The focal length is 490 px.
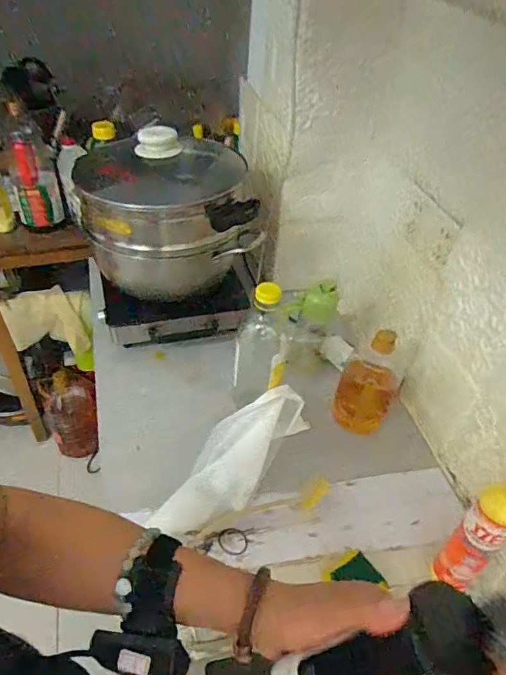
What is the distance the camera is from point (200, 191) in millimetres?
982

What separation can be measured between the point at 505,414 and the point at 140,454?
1.867ft

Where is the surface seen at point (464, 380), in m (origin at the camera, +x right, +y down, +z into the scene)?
(0.335, 0.072, 0.784)

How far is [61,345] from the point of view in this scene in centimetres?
147.4

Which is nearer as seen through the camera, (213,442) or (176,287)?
(213,442)

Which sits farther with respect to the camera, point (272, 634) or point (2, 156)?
point (2, 156)

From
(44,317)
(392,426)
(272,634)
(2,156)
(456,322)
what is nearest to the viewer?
(272,634)

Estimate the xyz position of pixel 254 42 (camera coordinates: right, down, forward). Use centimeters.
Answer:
(0.1, -61.9, 114.0)

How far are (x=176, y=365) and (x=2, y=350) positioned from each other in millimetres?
844

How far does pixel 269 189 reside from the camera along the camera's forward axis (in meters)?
1.075

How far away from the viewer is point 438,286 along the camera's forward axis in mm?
827

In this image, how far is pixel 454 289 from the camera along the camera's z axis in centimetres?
79.5

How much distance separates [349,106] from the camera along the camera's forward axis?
0.941 meters

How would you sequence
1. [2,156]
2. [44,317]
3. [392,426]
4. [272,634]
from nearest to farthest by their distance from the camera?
[272,634] < [392,426] < [2,156] < [44,317]

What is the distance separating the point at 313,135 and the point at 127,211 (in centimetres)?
38.9

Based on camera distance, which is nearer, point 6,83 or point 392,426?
point 392,426

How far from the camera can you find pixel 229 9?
1.105m

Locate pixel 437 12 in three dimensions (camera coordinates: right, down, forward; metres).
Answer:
(0.283, -0.491, 0.841)

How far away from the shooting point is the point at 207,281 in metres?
0.915

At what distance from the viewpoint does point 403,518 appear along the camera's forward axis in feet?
2.411

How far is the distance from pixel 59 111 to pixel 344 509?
119.1 cm

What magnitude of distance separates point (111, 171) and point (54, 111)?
1.736 ft

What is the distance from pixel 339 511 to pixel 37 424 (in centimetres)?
124.3
